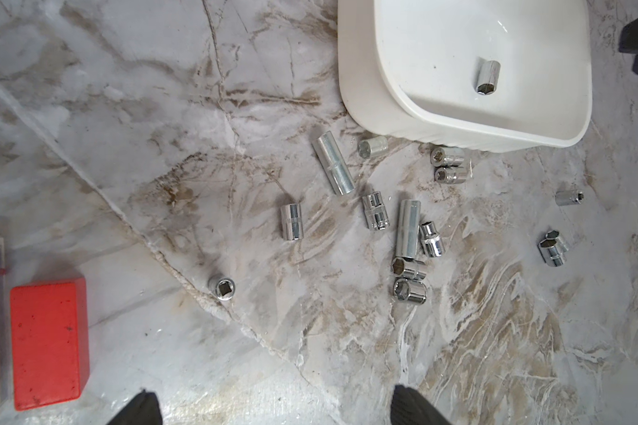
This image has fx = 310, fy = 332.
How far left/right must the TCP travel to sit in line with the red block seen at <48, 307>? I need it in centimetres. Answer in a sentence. The lateral move that lines the hand up with the red block seen at <48, 307> is 11.7 centimeters to the left.
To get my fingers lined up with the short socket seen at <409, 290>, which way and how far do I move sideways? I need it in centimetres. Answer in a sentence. To line the gripper up with the short socket seen at <409, 290>, it needs to move 11.1 centimeters to the right.
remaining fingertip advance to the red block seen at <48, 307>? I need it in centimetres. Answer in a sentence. Projected onto the approach axis, the distance from the fingertips to the red block seen at <48, 307> comes to 6.3 centimeters.
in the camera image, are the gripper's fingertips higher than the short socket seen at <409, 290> No.
